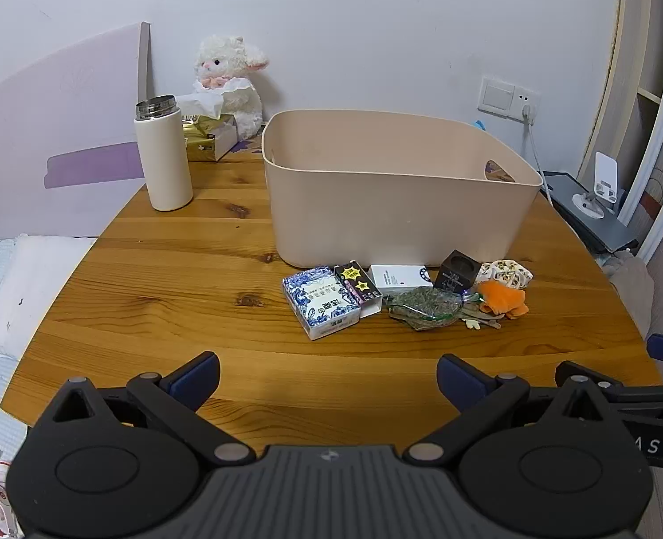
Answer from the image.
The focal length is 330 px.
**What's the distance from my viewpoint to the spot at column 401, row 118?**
Approximately 41.7 centimetres

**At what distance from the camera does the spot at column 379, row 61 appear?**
Approximately 61.4 centimetres

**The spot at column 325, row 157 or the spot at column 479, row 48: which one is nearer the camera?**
The spot at column 325, row 157

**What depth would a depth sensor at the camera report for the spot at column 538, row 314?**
Approximately 30.7 centimetres

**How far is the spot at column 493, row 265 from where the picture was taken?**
Approximately 33.5 centimetres

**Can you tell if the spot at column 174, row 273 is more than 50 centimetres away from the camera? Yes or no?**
No

